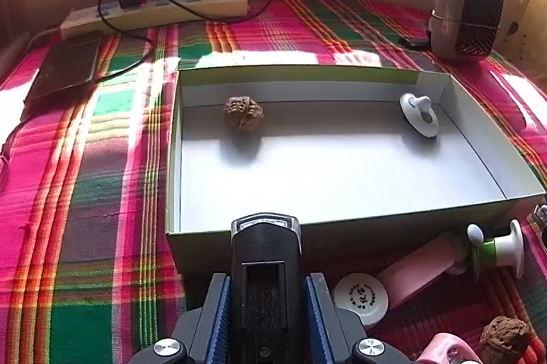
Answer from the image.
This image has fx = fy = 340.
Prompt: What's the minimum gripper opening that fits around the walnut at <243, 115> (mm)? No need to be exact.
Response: 27 mm

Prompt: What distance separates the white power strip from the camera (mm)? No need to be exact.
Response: Around 379 mm.

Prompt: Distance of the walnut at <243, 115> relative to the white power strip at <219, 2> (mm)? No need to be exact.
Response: roughly 259 mm

